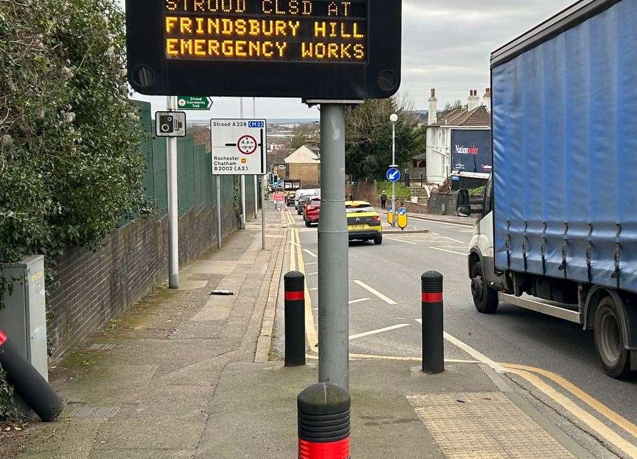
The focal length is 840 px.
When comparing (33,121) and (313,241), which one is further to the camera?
(313,241)

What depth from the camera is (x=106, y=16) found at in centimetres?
985

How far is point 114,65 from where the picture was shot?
960 centimetres

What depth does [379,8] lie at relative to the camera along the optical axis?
495cm

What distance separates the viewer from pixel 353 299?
14.8m

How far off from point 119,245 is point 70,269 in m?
2.83

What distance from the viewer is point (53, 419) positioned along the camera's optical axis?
664 centimetres

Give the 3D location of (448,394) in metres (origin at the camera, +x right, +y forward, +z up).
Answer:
(1.17, 7.54, -1.48)

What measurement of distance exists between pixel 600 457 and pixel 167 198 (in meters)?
13.0

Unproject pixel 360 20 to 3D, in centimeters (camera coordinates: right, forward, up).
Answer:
(25, 496, 125)

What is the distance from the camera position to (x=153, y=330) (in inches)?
436

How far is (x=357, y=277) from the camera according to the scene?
61.7ft

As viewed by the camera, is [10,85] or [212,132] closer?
[10,85]

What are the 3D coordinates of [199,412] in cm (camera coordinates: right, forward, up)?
(-98, 704, -151)

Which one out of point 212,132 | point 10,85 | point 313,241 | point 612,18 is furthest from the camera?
point 313,241

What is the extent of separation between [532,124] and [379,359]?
3.34 meters

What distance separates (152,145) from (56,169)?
23.3 ft

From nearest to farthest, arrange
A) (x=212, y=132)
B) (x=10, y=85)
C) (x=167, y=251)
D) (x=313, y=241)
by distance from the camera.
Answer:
(x=10, y=85) < (x=167, y=251) < (x=212, y=132) < (x=313, y=241)

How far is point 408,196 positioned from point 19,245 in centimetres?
7160

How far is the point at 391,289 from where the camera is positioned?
16.4m

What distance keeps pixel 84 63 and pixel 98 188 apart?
143 cm

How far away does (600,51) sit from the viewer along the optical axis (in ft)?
26.5

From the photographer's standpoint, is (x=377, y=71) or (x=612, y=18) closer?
(x=377, y=71)
